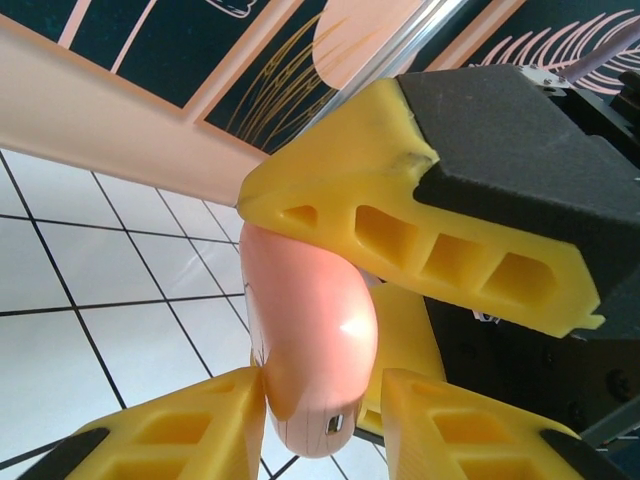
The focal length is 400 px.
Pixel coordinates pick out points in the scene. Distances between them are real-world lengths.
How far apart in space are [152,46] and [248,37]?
128mm

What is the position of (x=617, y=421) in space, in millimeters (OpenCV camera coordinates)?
(65, 39, 85)

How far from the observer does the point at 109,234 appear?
0.419 metres

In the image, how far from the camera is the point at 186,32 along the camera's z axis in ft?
1.487

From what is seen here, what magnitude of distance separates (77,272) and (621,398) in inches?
15.17

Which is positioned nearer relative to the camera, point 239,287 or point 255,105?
point 239,287

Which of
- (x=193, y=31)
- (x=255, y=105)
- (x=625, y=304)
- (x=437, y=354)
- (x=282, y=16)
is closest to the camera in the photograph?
(x=625, y=304)

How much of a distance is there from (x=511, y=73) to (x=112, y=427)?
96mm

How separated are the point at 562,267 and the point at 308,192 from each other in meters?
0.041

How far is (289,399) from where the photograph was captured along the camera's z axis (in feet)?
0.243

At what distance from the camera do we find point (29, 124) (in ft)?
1.371

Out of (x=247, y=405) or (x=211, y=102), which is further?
(x=211, y=102)

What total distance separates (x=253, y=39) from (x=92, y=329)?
40.5 centimetres

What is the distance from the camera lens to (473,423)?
69mm

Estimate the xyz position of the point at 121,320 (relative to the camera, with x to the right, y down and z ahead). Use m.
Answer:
(-0.174, 0.069, 0.349)

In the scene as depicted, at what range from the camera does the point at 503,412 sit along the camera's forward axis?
0.226 feet

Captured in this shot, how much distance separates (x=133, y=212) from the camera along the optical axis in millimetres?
481

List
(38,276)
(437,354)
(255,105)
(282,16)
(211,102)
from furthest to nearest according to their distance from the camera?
1. (255,105)
2. (211,102)
3. (282,16)
4. (38,276)
5. (437,354)

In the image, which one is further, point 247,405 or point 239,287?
point 239,287

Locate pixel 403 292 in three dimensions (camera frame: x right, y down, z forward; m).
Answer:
(0.032, 0.019, 0.148)

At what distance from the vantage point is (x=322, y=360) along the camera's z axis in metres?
0.071

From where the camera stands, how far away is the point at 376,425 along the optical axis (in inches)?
4.64

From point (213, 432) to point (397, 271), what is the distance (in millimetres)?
41
